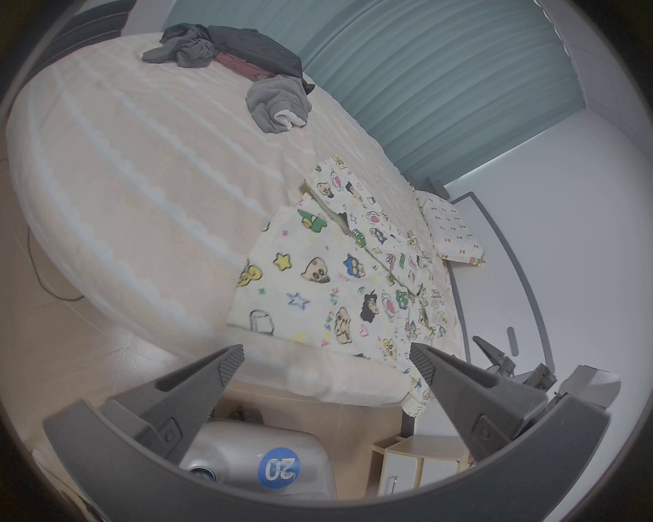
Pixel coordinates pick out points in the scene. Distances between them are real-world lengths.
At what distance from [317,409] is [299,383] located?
2.030ft

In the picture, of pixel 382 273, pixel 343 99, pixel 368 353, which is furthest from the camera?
pixel 343 99

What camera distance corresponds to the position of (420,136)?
124.7 centimetres

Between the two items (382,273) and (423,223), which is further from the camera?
(423,223)

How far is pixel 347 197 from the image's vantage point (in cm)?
37.9

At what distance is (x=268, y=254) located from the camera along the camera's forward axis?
202 millimetres

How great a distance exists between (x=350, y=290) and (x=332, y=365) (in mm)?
113

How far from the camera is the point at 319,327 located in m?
0.211

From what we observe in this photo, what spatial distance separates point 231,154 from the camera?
0.722 feet

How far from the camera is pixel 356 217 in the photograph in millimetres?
392

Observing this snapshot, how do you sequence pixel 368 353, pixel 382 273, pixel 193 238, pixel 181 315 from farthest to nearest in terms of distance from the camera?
pixel 382 273, pixel 368 353, pixel 193 238, pixel 181 315

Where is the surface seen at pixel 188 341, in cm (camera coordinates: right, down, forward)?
(-12.7, 7.5, 13.0)

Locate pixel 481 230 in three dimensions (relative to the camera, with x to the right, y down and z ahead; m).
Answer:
(1.120, -0.222, 0.996)

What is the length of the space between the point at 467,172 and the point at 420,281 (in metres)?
1.679

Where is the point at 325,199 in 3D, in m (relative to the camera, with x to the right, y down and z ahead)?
(0.002, -0.117, 0.323)

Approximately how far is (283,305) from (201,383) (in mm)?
138

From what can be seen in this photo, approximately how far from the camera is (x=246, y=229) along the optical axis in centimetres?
19.6

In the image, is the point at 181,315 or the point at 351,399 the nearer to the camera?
the point at 181,315

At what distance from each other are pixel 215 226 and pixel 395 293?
1.200 ft

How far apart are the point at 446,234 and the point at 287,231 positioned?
1083mm

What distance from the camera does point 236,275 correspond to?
169mm

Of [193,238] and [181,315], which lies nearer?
[181,315]

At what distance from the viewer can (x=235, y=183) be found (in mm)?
208
